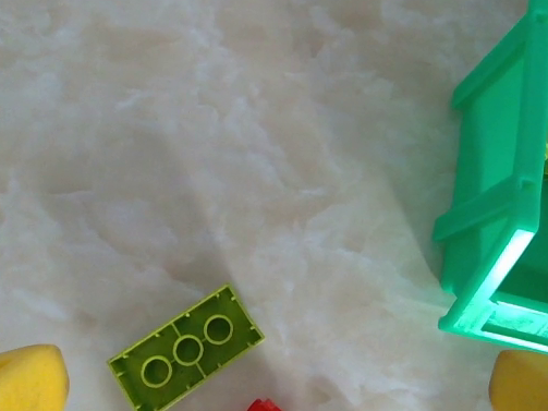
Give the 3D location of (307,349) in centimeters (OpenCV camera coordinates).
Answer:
(1.7, 7.4, 21.8)

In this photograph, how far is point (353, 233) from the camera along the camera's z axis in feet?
0.791

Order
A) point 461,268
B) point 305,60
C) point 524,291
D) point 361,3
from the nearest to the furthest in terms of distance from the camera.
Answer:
point 461,268 < point 524,291 < point 305,60 < point 361,3

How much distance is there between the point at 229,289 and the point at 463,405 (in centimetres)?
13.7

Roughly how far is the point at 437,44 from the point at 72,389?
11.79 inches

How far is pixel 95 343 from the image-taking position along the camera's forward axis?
0.679 feet

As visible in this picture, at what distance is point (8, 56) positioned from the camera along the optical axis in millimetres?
250

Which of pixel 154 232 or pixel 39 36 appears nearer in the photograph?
pixel 154 232

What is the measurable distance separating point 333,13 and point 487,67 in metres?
0.107

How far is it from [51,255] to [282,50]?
0.181 m

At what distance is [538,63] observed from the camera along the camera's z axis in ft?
0.634

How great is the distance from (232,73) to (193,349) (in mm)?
163

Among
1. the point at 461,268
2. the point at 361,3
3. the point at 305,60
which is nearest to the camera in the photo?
the point at 461,268

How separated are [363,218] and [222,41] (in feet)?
0.460

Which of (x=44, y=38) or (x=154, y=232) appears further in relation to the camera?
(x=44, y=38)

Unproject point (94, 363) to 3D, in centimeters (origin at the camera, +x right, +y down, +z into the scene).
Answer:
(-8.7, 7.6, 20.4)

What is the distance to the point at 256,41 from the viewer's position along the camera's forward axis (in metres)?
0.274

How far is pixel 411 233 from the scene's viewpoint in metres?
0.246

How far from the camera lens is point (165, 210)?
0.761 ft

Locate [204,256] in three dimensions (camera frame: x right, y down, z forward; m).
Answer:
(-0.037, 0.027, 0.227)

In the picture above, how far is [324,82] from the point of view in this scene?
27.0 cm

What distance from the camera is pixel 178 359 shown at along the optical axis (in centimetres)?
18.9

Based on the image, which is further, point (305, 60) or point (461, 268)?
point (305, 60)
